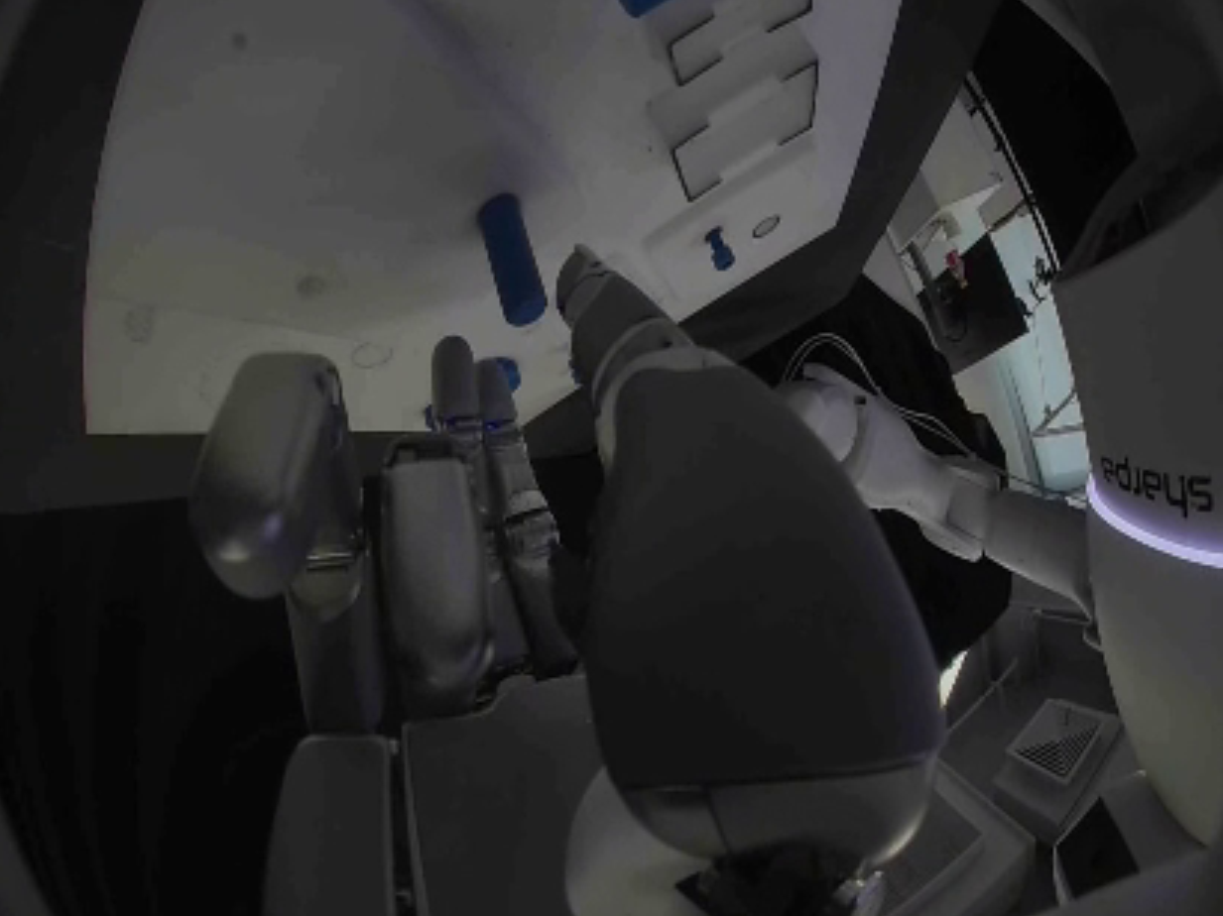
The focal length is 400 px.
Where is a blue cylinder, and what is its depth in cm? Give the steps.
Pixel: (510, 251)
Opposite edges: (494, 196), (530, 322)
Apparent size = √((530 − 494)² + (322 − 196)²) = 131 px
Physical size ≈ 4.0 cm
Depth = focal length × physical size / apparent size = 400 × 4.0 / 131 = 12.2 cm
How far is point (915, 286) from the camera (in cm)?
133.7
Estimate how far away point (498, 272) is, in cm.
13.0
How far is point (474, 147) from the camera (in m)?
0.109
